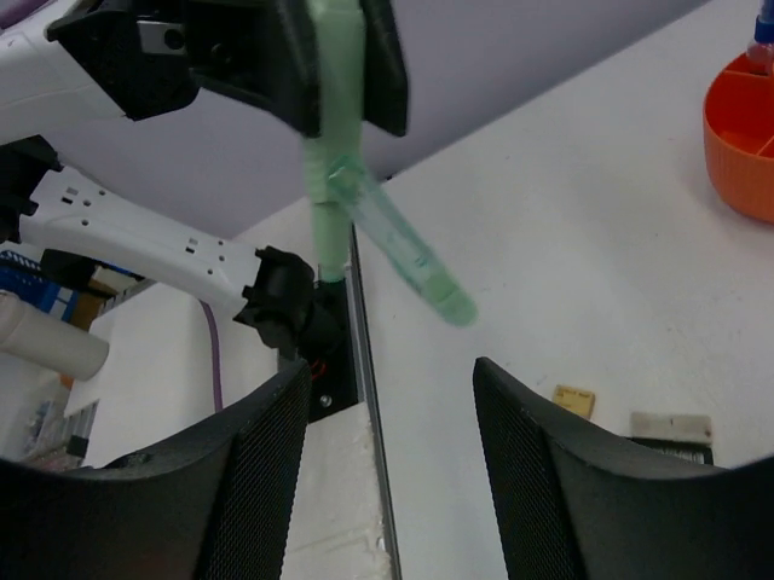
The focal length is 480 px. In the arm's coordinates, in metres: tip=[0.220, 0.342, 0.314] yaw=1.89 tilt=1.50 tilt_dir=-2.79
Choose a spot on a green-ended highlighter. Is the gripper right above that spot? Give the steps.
Green-ended highlighter: pixel (356, 190)
Where the gripper would land: (587, 517)
Offset right in the image ≈ 0.018 m, ignoring height (the point only appears left of the landing spot because of the viewpoint)
Offset up in the image ≈ 0.017 m
Image right, in the arm's axes = (cos(yaw), sin(yaw)) = (cos(1.89), sin(1.89)) = (-0.314, 0.949)
Image up, in the arm's axes = (-sin(yaw), cos(yaw)) = (-0.949, -0.314)
Move = offset right × image right + offset up × image up = 0.018 × (-0.314, 0.949) + 0.017 × (-0.949, -0.314) = (-0.022, 0.012) m
Goal = tip + move = (0.220, 0.342) + (-0.022, 0.012) = (0.198, 0.354) m
Length of the move = √((-0.022)² + 0.012²) = 0.025 m
Lined up (within 0.02 m)? 0.025 ≥ 0.02, so no
